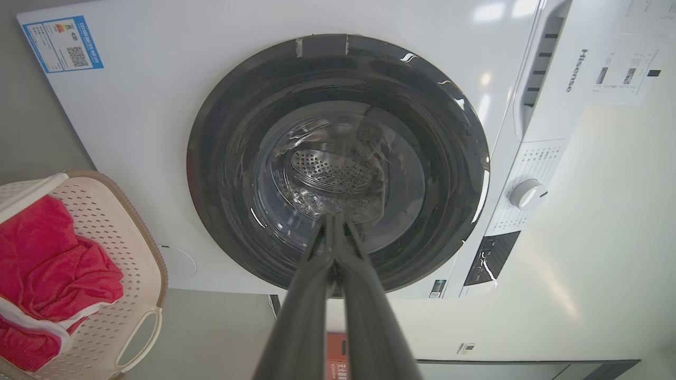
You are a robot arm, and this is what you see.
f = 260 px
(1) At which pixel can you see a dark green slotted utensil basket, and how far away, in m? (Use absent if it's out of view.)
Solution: absent
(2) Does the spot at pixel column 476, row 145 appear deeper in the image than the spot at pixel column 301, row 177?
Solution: No
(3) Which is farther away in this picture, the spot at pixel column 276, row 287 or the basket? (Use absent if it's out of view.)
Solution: The spot at pixel column 276, row 287, by depth.
